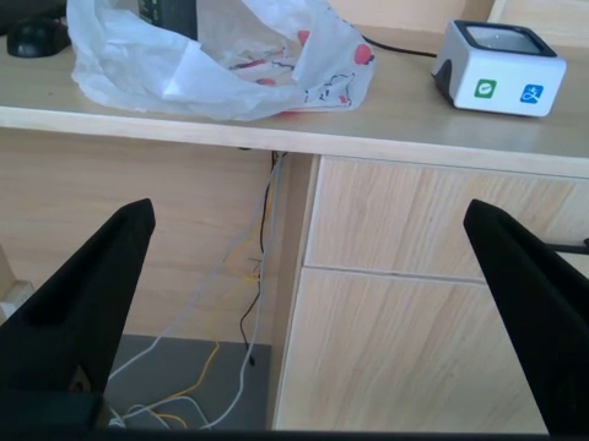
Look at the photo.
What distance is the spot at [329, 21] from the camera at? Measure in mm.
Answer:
Roughly 415 millimetres.
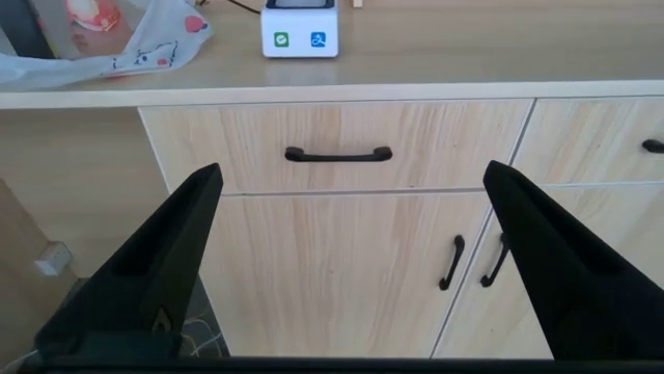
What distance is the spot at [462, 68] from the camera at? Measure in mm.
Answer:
Roughly 449 millimetres.
